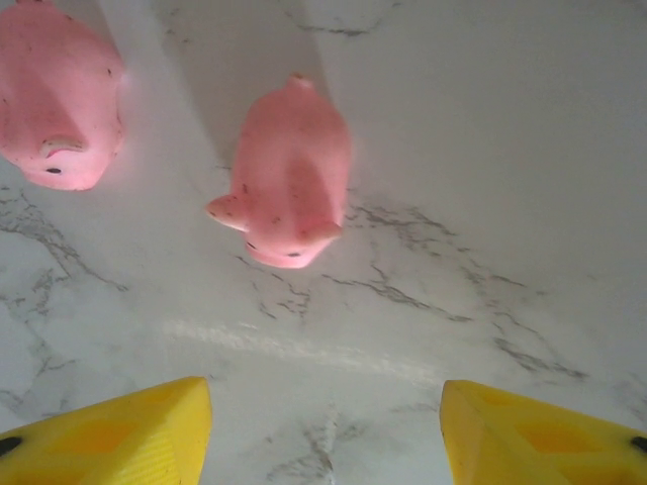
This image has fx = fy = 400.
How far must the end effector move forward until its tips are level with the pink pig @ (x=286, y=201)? 2.0 cm
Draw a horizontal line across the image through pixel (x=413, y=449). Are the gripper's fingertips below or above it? Above
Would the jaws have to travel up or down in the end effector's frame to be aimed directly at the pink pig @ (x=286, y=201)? Up
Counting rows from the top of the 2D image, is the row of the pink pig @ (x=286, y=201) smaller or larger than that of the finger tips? Smaller
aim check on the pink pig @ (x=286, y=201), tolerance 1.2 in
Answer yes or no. No
